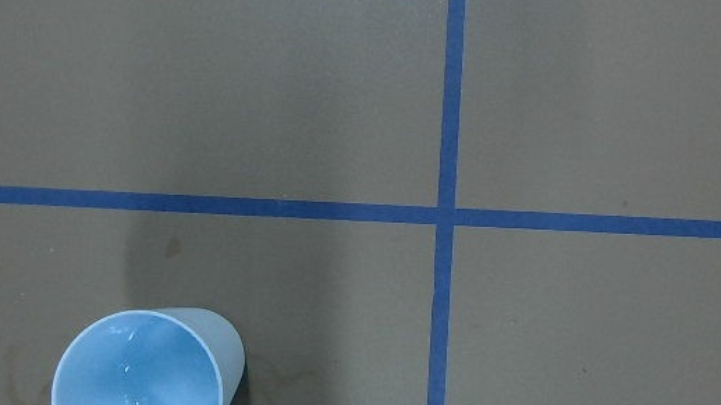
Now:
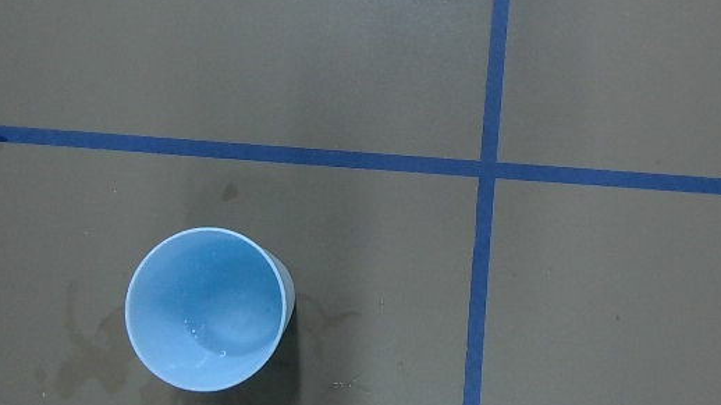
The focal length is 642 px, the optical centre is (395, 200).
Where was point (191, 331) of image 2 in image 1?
[133, 402]
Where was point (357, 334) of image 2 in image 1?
[311, 394]
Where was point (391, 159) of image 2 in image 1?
[343, 208]
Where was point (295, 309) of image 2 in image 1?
[246, 371]
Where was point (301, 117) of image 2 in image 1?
[246, 166]
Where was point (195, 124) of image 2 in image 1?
[133, 176]
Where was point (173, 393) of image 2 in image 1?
out of view
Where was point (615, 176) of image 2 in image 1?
[581, 220]
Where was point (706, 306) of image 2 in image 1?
[677, 355]
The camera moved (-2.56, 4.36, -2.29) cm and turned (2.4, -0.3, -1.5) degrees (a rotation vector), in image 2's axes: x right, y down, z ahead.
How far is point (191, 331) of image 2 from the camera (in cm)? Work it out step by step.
Match in image 1: (133, 402)
Lens distortion: small
Without the rotation = (133, 402) rotated by (-2.4, 0.3, 1.5) degrees = (128, 424)
Disparity in y = 424 − 331 = 93 px
Pixels from centre = 424 − 200 = 224 px
Depth = (focal length × move down − pixels from centre × move ahead) ÷ disparity = (642 × 4.36 − 224 × (-2.29)) ÷ 93 = (2799.12 − (-512.96)) ÷ 93 = 3312.08 ÷ 93 = 35.6 cm
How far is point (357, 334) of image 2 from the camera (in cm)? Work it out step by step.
Match in image 1: (311, 394)
Lens distortion: small
Without the rotation = (311, 394) rotated by (-2.4, 0.3, 1.5) degrees = (308, 421)
Disparity in y = 421 − 334 = 87 px
Pixels from centre = 421 − 200 = 221 px
Depth = (focal length × move down − pixels from centre × move ahead) ÷ disparity = (642 × 4.36 − 221 × (-2.29)) ÷ 87 = (2799.12 − (-506.09)) ÷ 87 = 3305.21 ÷ 87 = 38.0 cm
